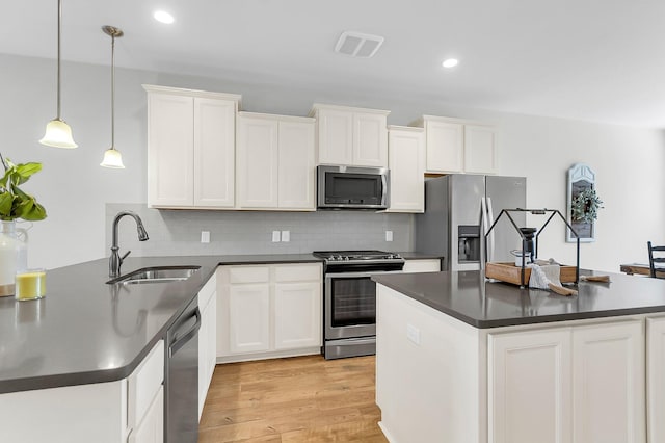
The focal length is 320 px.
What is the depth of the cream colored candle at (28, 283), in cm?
129.2
